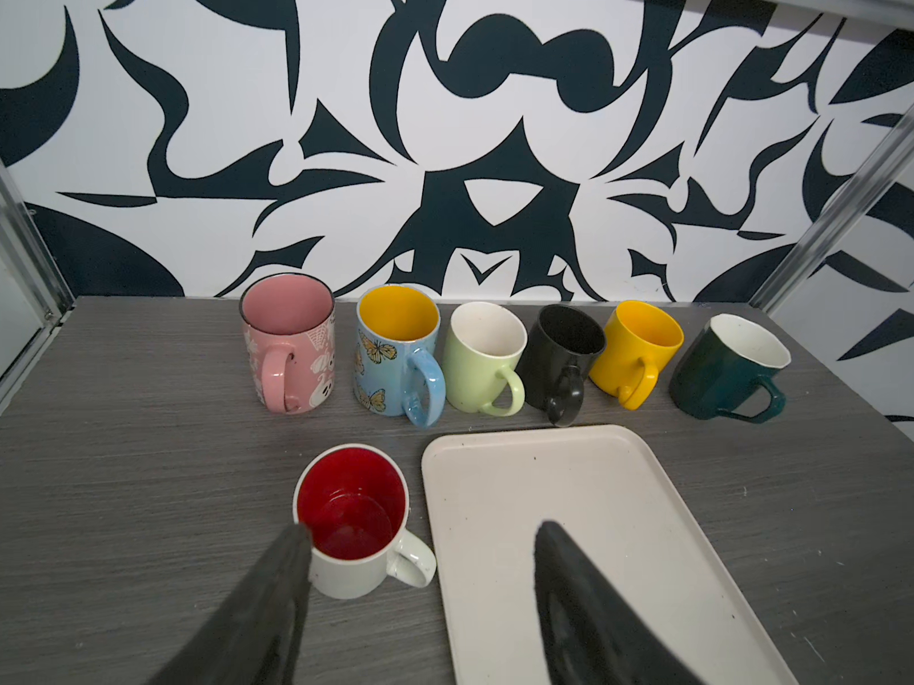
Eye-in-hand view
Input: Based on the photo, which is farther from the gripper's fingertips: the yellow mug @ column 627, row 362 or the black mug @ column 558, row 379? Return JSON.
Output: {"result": "yellow mug"}
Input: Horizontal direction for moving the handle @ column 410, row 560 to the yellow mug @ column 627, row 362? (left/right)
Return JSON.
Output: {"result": "right"}
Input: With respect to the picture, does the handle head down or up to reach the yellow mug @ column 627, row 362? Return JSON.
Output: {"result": "up"}
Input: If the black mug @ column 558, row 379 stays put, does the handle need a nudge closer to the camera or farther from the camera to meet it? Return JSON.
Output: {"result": "farther"}
